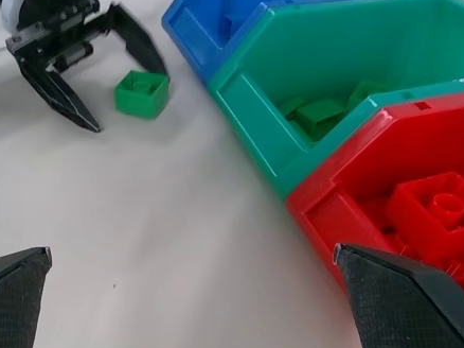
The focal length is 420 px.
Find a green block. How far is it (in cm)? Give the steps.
Location: (142, 93)
Edge pixels: (114, 90), (168, 98)
Span in pixels = √((168 - 114)² + (98 - 90)²) = 55 px
Actual span ≈ 4.0 cm
Distance = focal length · actual span / span in pixels = 420 · 4.0 / 55 = 30.5 cm
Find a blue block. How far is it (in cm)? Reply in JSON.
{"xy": [219, 5], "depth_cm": 35.3}
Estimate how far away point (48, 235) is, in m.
0.244
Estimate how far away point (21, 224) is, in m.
0.248
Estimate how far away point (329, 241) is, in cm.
19.9
